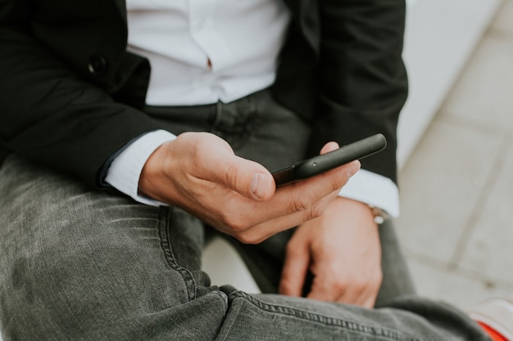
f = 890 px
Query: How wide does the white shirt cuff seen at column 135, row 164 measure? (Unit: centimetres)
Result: 7.5 centimetres
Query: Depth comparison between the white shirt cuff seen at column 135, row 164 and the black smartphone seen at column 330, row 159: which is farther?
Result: the white shirt cuff
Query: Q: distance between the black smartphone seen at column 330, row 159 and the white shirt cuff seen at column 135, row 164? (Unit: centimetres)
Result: 23.9 centimetres
